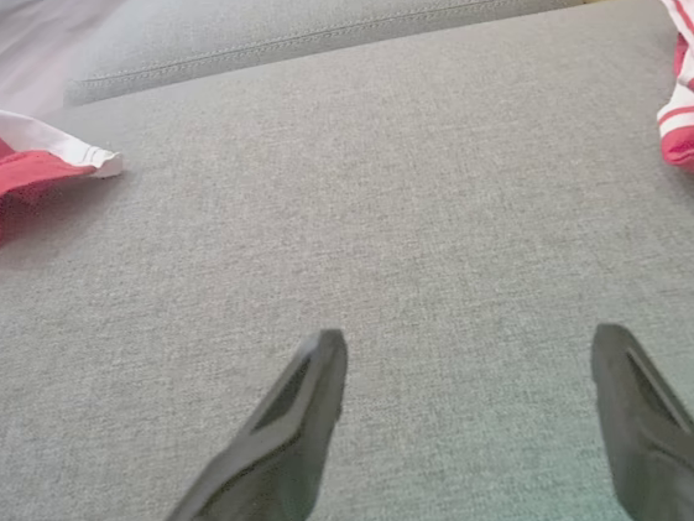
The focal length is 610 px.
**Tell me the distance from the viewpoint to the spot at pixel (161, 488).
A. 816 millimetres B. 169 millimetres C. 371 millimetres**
B

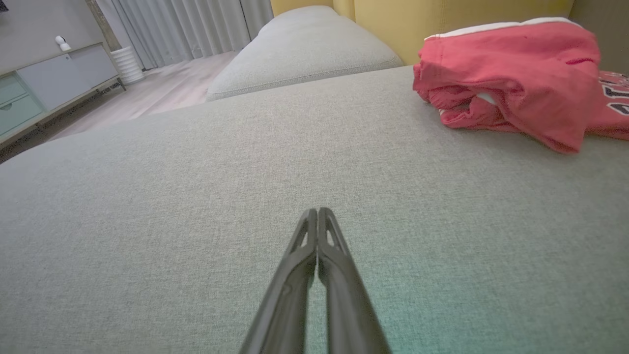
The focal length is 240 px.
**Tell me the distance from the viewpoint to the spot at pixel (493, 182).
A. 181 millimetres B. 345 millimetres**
A

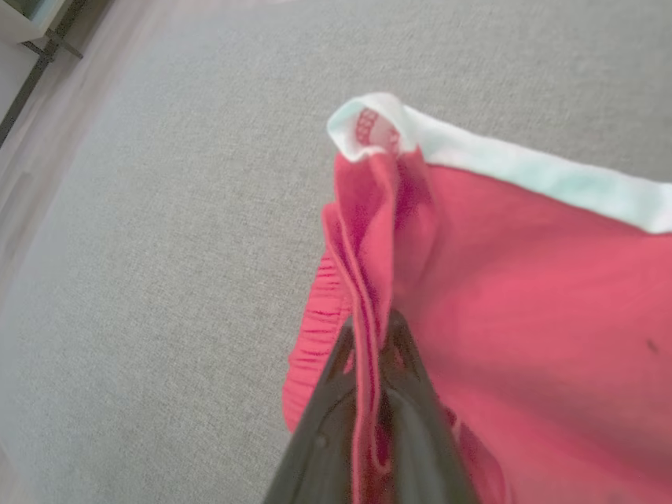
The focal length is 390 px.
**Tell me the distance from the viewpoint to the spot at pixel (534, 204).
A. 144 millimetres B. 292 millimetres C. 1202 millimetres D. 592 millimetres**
A

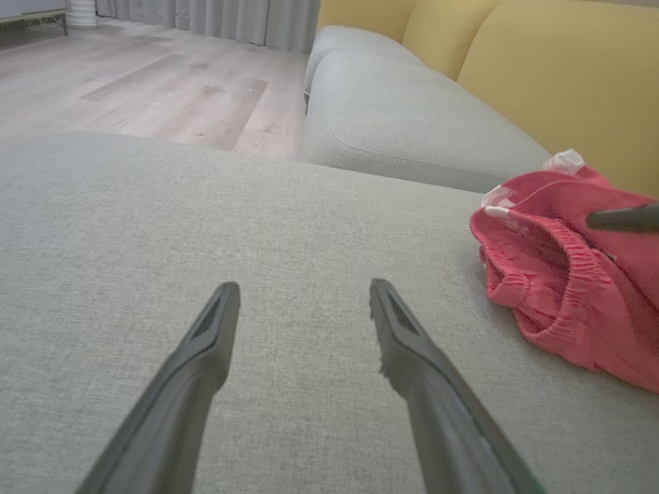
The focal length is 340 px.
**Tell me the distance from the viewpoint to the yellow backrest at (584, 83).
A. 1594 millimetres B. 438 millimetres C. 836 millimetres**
C

